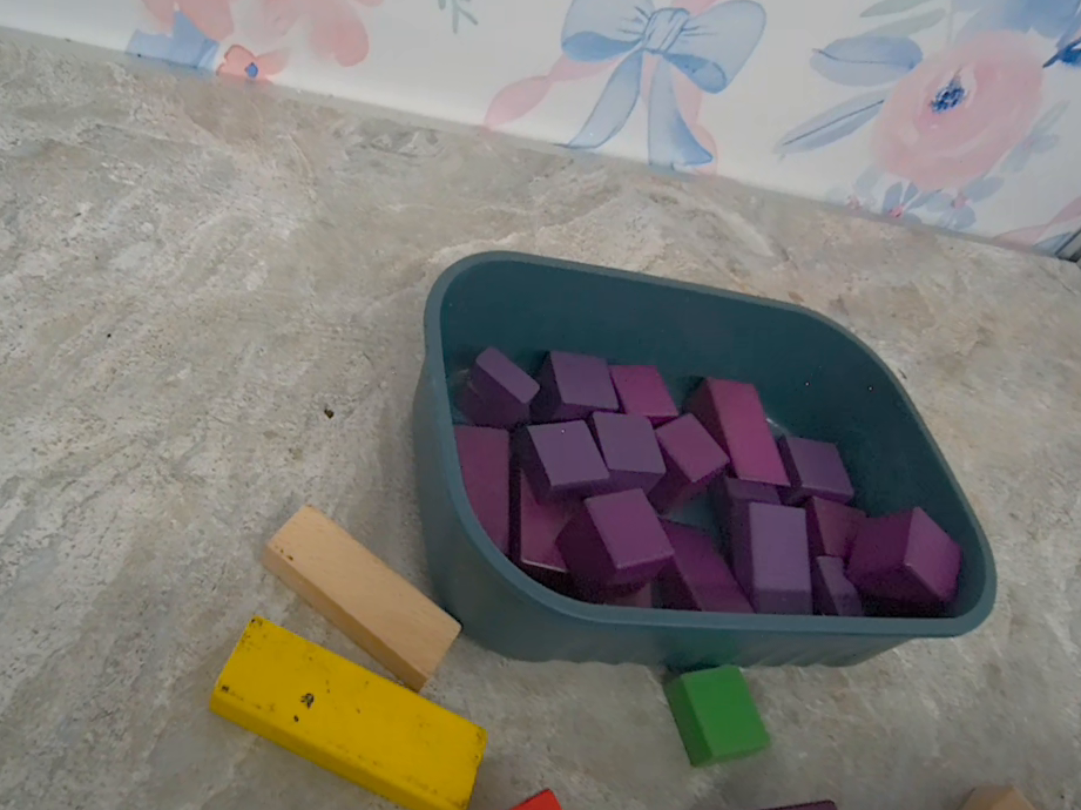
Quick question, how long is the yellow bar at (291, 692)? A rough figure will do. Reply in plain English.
The estimate for the length of the yellow bar at (291, 692) is 9 cm.

